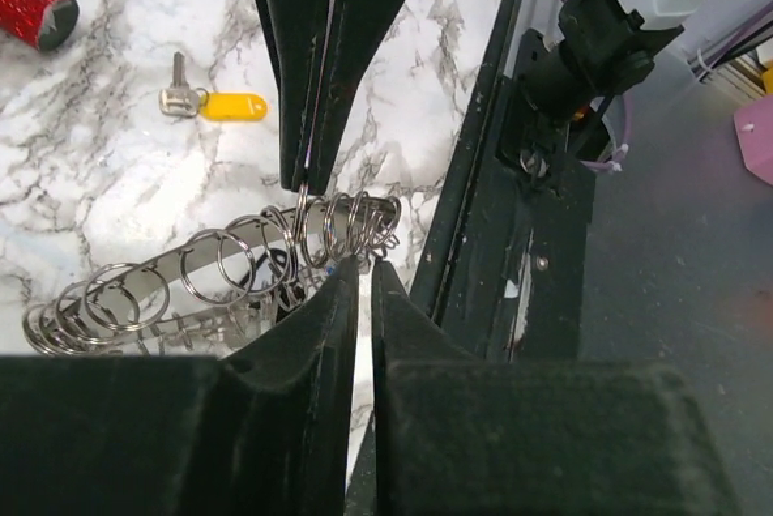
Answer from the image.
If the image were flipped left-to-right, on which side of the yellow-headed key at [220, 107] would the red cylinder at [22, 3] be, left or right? Right
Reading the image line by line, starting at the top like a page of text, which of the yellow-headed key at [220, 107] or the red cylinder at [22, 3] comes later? The yellow-headed key
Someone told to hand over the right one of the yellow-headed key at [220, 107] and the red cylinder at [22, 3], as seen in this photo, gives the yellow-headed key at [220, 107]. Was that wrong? No
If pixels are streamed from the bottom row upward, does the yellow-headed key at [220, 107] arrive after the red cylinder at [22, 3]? No
